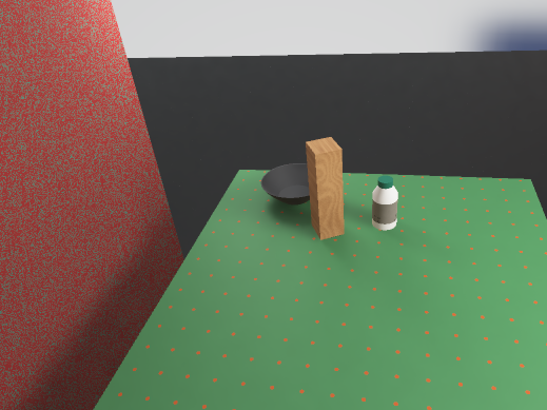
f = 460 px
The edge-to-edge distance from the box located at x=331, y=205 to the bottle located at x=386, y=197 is 66 mm.
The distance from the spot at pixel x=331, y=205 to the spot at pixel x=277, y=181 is 238 mm.
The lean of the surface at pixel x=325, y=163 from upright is 0°.
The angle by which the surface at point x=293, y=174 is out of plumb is 43°.
